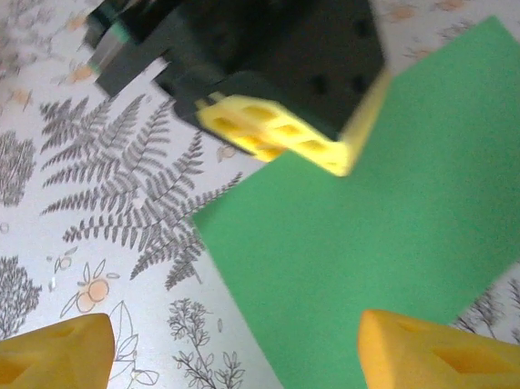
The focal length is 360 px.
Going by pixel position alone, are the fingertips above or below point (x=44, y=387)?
Above
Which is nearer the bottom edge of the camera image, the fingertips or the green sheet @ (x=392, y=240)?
The fingertips
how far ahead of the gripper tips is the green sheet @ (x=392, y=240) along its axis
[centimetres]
5.1 cm
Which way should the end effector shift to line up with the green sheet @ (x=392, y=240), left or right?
Right
